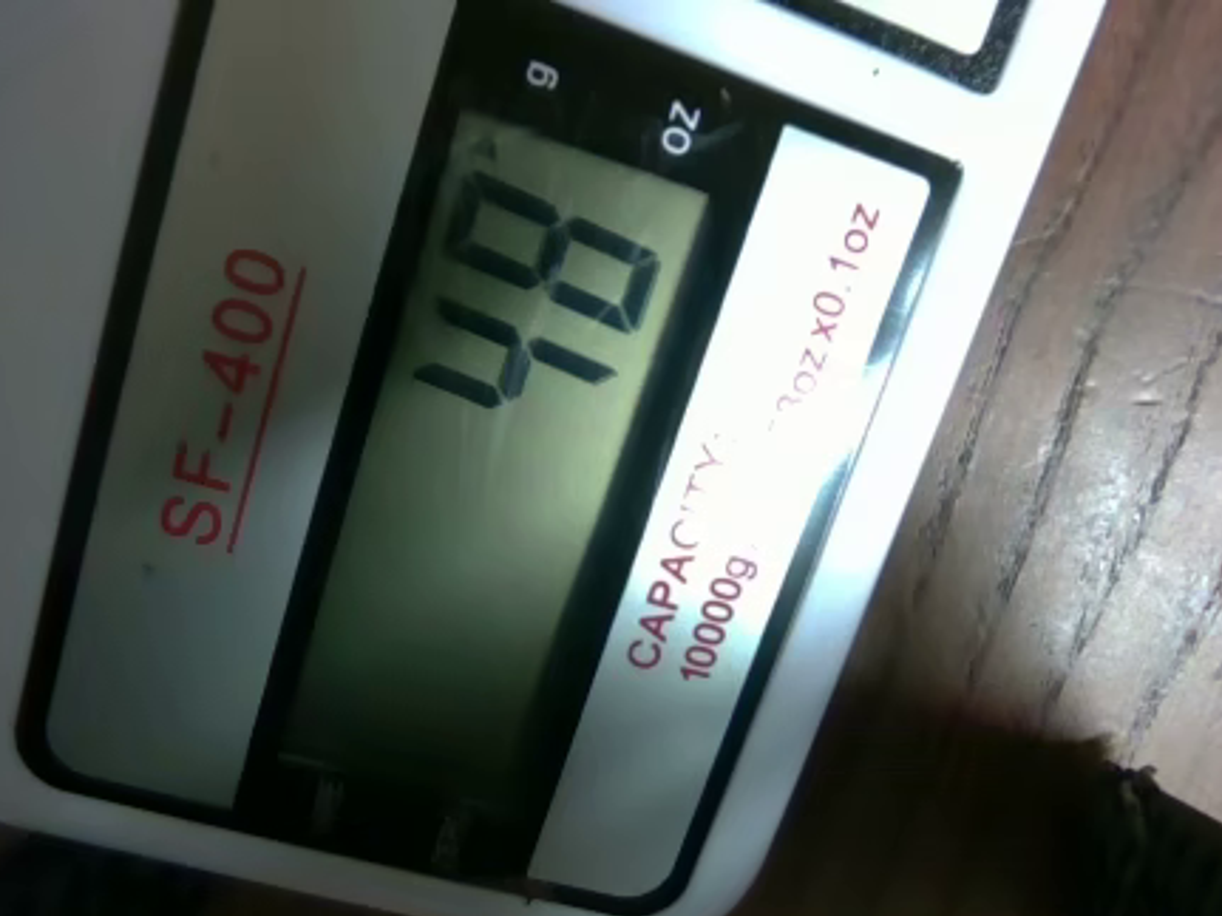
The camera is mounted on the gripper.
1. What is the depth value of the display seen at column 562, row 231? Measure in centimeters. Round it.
Roughly 7 centimeters.
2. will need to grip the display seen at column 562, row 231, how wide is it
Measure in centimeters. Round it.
2 centimeters, roughly.
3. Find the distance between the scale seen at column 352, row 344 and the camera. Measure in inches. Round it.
3 inches.
